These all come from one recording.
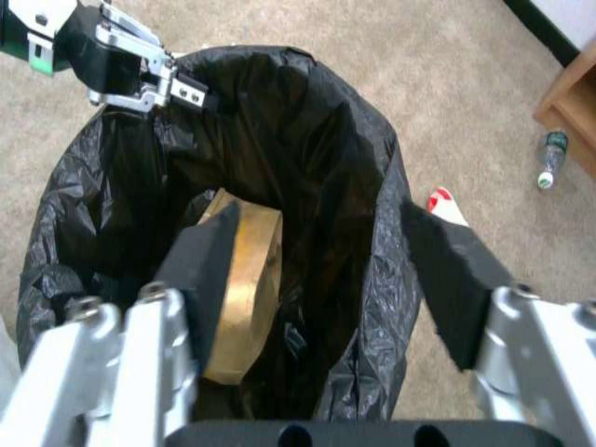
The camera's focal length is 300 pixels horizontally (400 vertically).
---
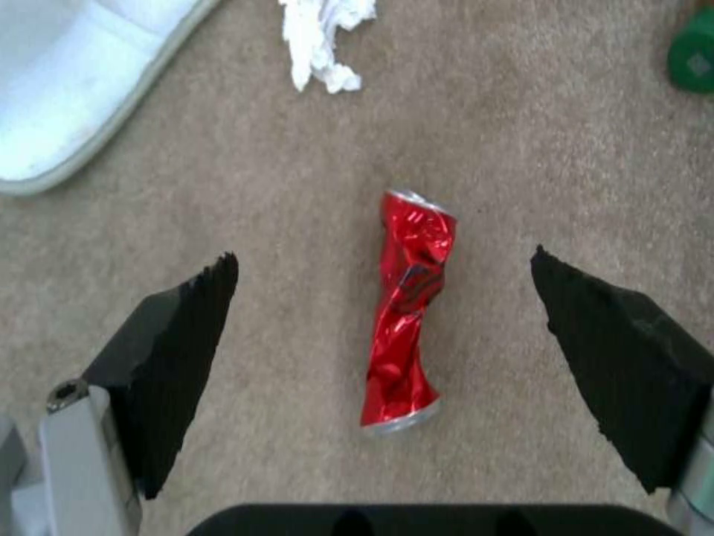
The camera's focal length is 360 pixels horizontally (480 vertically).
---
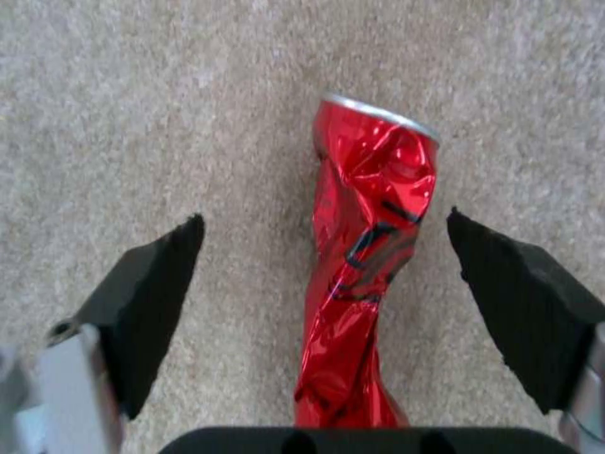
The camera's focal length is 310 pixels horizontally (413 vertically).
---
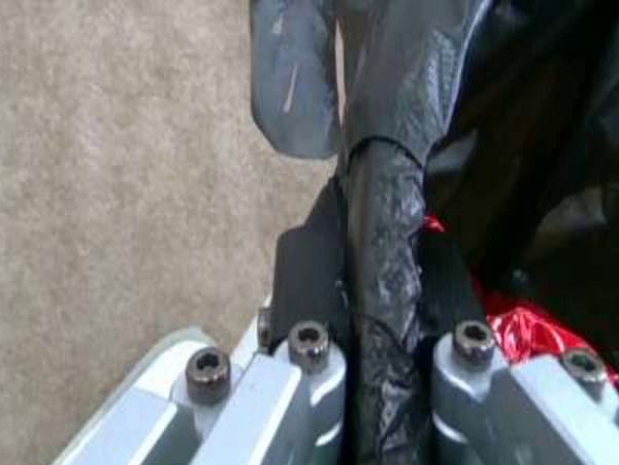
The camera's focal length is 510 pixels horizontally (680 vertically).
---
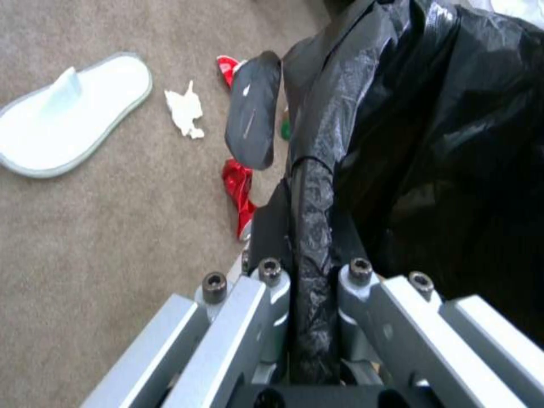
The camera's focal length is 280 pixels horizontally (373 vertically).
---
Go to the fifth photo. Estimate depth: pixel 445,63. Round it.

That's 15 cm.

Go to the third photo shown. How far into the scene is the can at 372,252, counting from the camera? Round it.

About 12 cm.

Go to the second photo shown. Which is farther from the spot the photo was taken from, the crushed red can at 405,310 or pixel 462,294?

Pixel 462,294 is further away.

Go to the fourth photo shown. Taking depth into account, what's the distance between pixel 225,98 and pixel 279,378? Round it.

It's about 54 cm.

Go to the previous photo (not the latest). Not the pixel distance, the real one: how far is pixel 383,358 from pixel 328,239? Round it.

3 cm

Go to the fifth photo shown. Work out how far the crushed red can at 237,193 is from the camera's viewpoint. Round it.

The depth is 52 cm.

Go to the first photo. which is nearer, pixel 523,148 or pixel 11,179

Should be pixel 11,179.

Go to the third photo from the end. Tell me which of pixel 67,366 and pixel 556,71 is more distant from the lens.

It's pixel 556,71.

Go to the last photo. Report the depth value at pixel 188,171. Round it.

It's about 53 cm away.

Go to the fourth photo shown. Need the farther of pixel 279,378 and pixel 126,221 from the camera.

Probably pixel 126,221.

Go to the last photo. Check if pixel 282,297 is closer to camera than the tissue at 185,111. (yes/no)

yes

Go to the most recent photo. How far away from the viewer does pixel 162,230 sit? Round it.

Depth: 46 cm.

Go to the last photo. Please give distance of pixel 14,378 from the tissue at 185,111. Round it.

Approximately 40 cm.

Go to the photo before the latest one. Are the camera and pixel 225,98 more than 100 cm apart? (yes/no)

no

